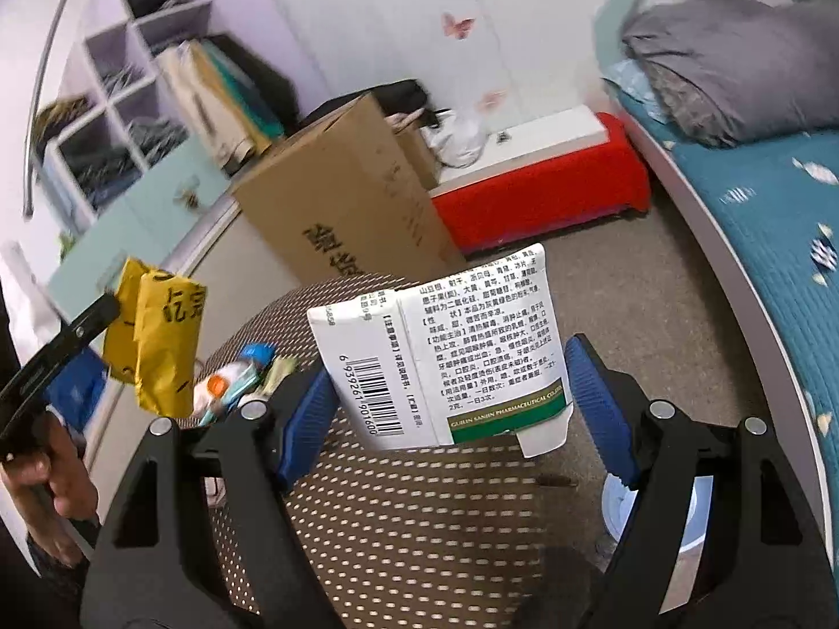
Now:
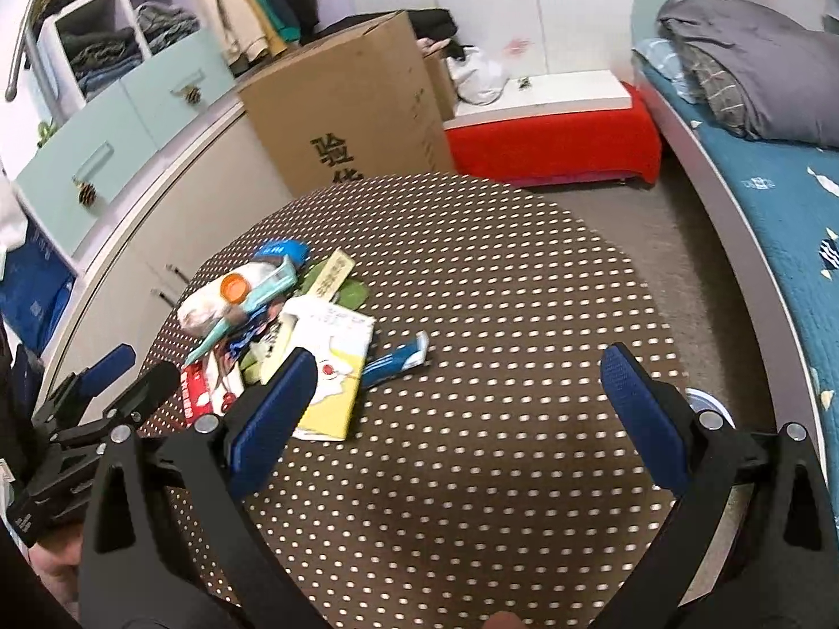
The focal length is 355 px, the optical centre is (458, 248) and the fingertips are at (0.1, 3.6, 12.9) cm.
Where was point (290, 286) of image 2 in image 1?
[255, 382]
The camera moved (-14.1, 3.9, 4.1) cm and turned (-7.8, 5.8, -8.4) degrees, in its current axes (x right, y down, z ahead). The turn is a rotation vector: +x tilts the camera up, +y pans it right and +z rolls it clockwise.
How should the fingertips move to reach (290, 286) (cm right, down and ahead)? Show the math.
Match in image 1: (255, 382)
Lens distortion: too large to triangulate
Estimated depth ≈ 29.6 cm
Right of the camera ≈ -15.3 cm
Down from the camera ≈ 3.5 cm
Offset = (right, down, depth) - fingertips = (-15.3, 3.5, 29.6) - (0.1, 3.6, 12.9) = (-15.4, -0.1, 16.7) cm
Is that point where the fingertips would close? no
